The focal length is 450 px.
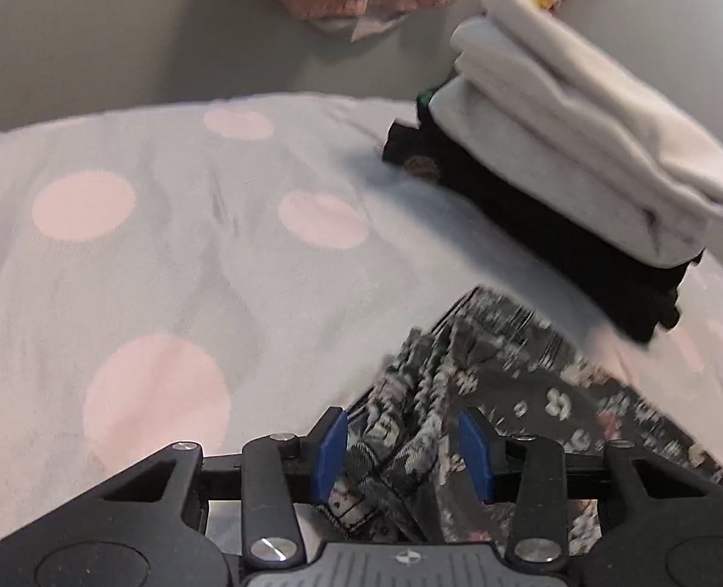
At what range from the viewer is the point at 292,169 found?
0.364m

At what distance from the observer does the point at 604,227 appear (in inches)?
12.54

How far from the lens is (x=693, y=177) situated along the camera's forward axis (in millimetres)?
247

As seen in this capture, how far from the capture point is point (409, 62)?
5.299 ft

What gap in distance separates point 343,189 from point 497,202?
0.148 metres

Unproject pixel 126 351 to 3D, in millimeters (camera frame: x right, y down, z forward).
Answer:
(-115, 27, 193)

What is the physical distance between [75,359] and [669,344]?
51.2 cm

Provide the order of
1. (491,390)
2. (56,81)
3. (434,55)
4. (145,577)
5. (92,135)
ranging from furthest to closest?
(434,55)
(56,81)
(92,135)
(491,390)
(145,577)

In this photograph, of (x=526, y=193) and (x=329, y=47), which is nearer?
(x=526, y=193)

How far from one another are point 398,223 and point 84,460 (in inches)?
11.21

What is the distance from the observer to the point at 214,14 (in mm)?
977

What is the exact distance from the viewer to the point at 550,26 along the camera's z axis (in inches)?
10.43

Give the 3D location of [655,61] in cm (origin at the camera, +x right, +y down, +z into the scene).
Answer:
(114.2, -95.7, 131.8)

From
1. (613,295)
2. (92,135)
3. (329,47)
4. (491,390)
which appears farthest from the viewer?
(329,47)

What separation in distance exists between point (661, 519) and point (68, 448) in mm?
200

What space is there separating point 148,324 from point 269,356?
0.216 ft

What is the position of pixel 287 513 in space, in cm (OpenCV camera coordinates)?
(-1.4, 3.8, 7.0)

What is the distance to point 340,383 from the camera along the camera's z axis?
229 millimetres

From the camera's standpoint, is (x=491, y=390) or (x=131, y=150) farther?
(x=131, y=150)

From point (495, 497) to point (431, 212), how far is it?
325 millimetres

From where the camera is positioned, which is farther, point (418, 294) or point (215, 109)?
point (215, 109)

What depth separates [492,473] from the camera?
93 millimetres

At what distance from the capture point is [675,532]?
0.050m
